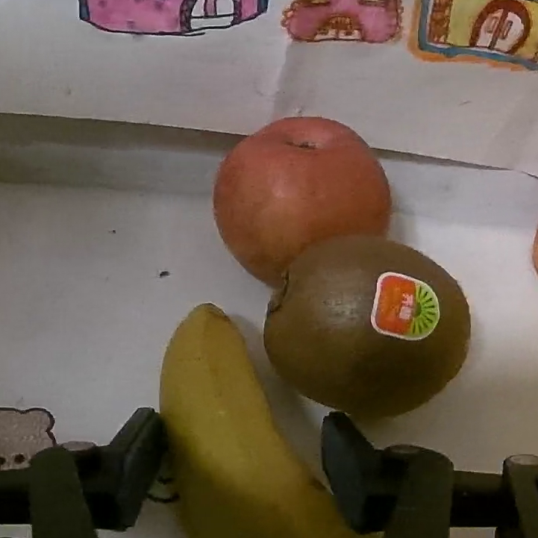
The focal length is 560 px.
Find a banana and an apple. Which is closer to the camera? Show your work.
Banana: at (254, 507), depth ≈ 12.1 cm
Apple: at (303, 180), depth ≈ 18.6 cm
Depths: 12.1 < 18.6
Closer: banana
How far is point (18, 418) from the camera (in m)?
0.166
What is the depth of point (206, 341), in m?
0.167
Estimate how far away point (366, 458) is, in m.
0.104
